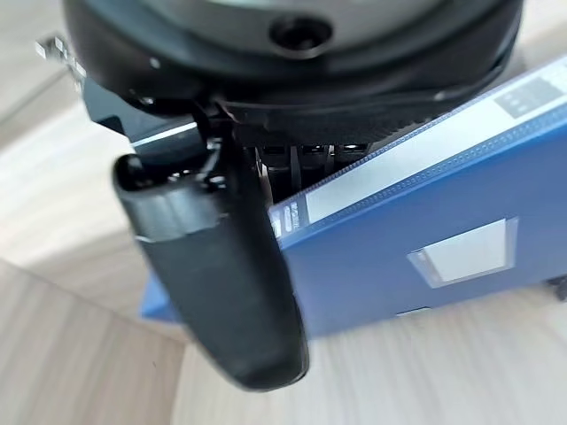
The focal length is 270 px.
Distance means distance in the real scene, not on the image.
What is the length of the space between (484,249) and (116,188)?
0.511 feet

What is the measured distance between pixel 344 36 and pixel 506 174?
80mm

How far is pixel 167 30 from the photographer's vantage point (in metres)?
0.05

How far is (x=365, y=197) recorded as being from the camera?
105 mm

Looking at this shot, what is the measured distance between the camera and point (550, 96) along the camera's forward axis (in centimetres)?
8.4

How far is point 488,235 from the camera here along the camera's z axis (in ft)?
0.39

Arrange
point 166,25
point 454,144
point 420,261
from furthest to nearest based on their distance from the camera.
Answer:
point 420,261, point 454,144, point 166,25

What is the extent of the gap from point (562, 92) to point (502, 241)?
0.228 feet

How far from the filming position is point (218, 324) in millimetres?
71

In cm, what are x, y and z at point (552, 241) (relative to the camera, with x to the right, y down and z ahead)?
(13.0, 1.0, 12.8)

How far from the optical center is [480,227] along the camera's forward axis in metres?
0.11

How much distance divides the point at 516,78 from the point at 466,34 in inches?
2.98

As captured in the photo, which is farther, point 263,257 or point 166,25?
point 263,257

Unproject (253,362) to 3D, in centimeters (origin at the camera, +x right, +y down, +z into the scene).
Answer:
(-0.9, 4.3, 8.1)

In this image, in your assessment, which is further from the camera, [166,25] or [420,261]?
[420,261]

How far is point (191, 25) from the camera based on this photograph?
1.78 inches

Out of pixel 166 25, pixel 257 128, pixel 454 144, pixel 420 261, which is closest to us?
pixel 166 25

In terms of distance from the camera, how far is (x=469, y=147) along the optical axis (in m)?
0.09

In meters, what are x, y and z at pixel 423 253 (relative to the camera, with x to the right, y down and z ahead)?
(0.069, 0.016, 0.131)

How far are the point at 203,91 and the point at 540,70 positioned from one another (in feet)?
0.38

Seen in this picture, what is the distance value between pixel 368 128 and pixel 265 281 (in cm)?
4.6

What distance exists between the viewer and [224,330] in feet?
0.24
